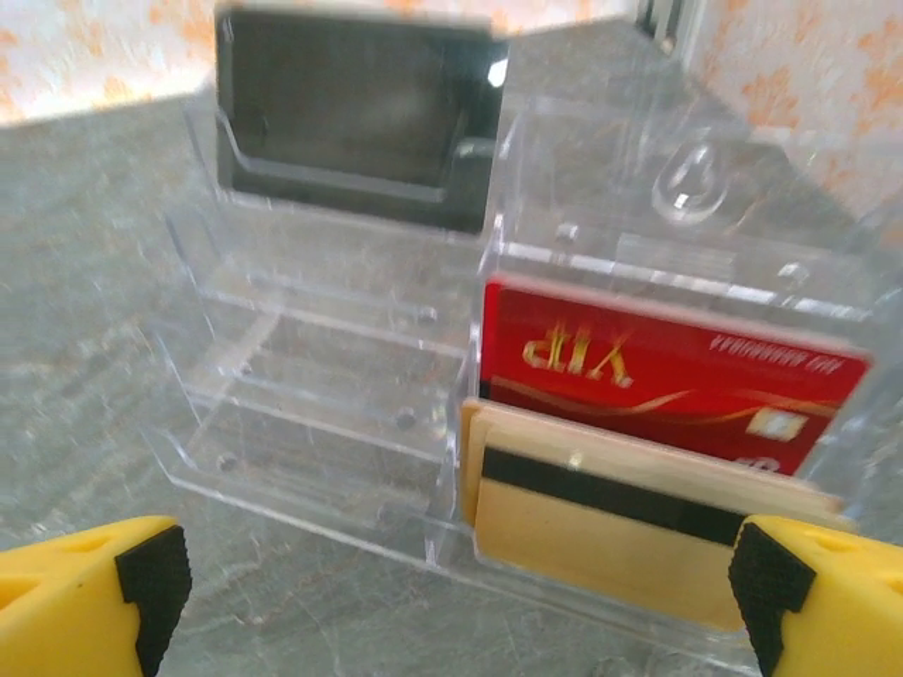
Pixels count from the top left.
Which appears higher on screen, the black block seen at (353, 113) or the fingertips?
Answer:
In the picture, the black block seen at (353, 113) appears higher than the fingertips.
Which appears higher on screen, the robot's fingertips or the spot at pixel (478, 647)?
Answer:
The robot's fingertips are higher in the photo.
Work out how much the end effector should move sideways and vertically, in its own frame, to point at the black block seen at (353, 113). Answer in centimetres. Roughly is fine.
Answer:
The gripper should go 3cm left and 6cm up.
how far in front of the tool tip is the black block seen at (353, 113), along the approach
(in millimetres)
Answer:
About 100mm.
